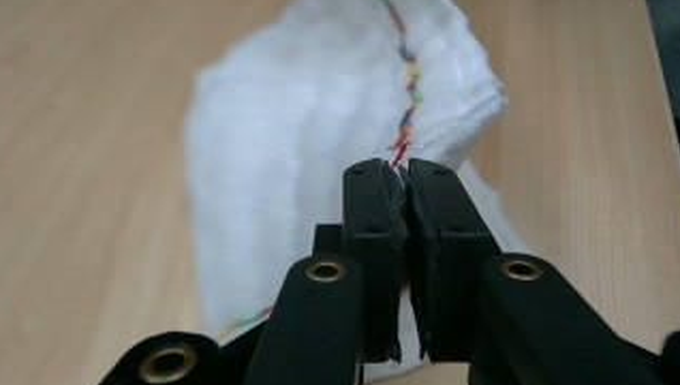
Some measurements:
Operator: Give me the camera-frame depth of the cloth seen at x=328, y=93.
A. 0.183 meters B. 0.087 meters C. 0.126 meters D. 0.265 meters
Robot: D.
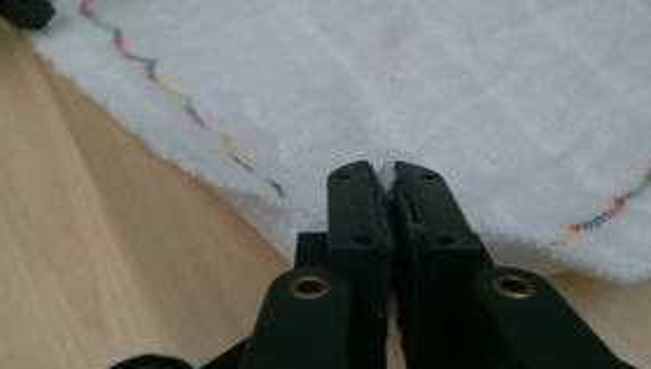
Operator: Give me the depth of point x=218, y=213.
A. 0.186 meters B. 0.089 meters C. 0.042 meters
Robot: A.
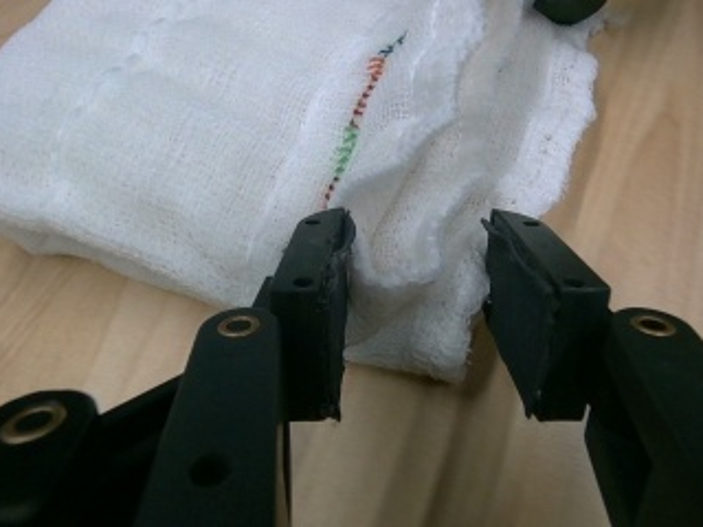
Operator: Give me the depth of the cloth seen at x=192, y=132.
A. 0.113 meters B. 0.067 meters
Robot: A.
